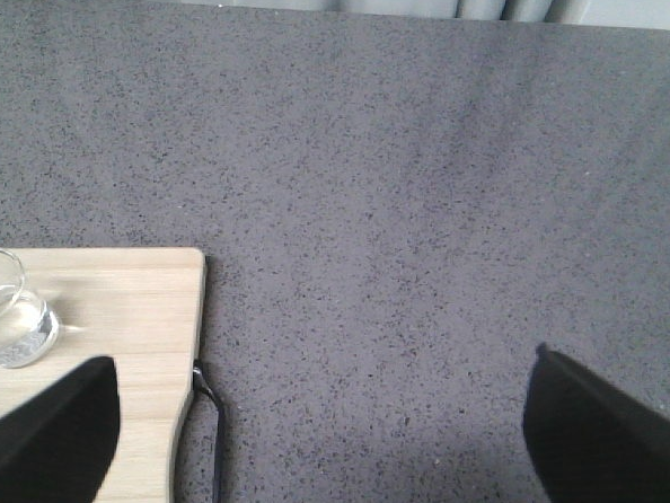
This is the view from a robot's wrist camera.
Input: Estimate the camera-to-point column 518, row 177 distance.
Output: 18.2 inches
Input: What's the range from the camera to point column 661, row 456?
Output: 3.1 inches
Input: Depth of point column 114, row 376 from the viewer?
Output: 4.5 inches
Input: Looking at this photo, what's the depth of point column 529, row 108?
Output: 20.2 inches
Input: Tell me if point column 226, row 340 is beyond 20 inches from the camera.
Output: no
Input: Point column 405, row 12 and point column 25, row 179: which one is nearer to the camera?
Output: point column 25, row 179
